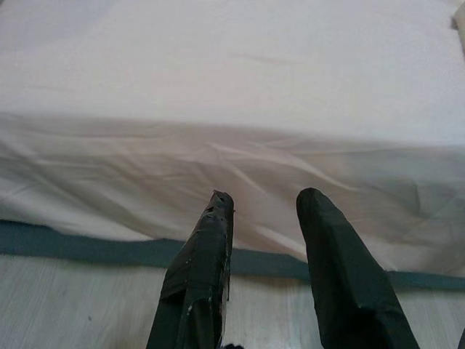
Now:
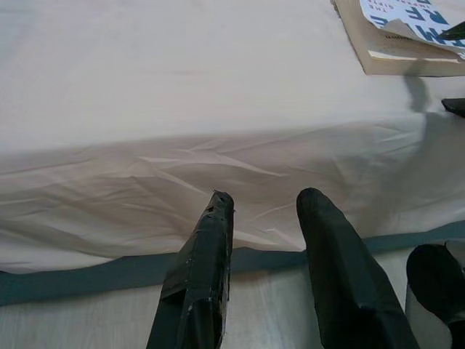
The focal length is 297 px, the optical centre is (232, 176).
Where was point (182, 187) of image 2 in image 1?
[243, 182]
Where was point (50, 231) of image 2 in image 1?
[102, 200]
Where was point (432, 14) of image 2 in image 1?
out of view
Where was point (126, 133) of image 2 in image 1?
[199, 115]
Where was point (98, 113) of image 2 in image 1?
[172, 90]
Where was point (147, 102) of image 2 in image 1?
[223, 86]
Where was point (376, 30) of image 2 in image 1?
out of view
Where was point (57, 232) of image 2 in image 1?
[109, 202]
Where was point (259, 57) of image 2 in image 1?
[349, 57]
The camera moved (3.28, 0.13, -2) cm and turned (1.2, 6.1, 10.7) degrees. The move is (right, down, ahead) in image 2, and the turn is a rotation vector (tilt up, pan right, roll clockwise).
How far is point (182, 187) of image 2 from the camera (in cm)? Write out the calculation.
Match in image 1: (243, 182)
Lens distortion: small
Without the rotation = (243, 182) rotated by (-1.2, -6.1, -10.7) degrees = (213, 189)
Parallax in x = 213 - 182 = 31 px
Pixels from centre = 213 - 232 = -19 px
Depth = (focal length * move right - pixels from centre * move ahead) / parallax = (297 * 3.28 - (-19) * (-2)) / 31 = (974.16 - 38) / 31 = 936.16 / 31 = 30.2 cm
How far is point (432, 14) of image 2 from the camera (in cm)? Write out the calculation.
Match in image 1: out of view, so can't triangulate
Estimated depth: about 38.7 cm
